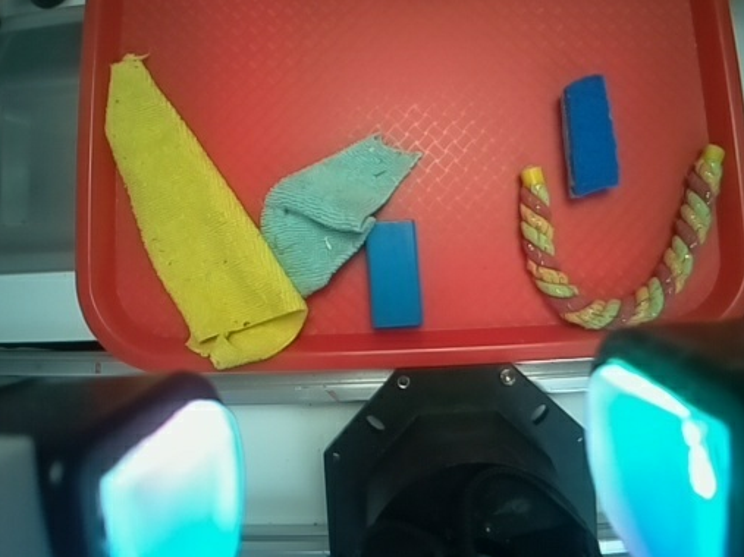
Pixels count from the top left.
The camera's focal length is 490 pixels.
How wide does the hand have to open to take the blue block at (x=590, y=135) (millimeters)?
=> Looks like 31 mm.
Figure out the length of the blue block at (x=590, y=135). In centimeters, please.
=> I'd say 7.1 cm.
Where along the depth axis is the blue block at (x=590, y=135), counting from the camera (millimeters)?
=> Its depth is about 289 mm.
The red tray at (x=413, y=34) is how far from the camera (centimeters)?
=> Estimated at 30.9 cm.
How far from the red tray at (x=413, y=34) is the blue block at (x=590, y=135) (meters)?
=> About 0.129 m apart.
